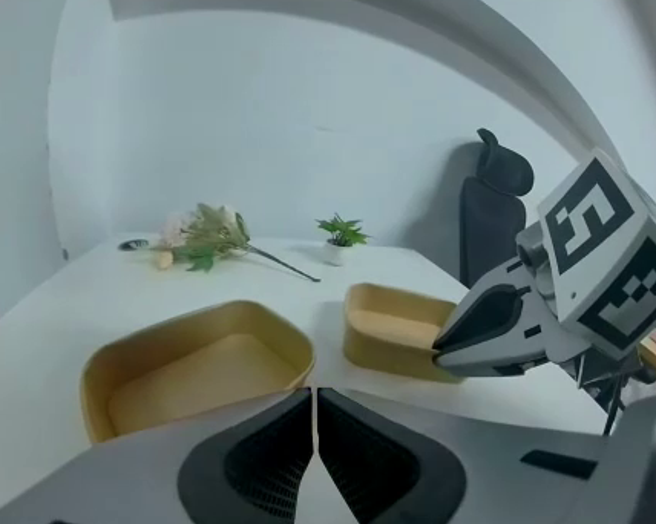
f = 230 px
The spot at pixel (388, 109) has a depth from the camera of 0.570 m.
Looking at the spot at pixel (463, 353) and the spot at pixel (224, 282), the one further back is the spot at pixel (224, 282).
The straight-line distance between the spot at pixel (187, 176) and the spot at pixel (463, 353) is 0.643 m.
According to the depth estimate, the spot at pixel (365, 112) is 0.560 m from the camera.
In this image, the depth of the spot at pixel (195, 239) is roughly 0.373 m.
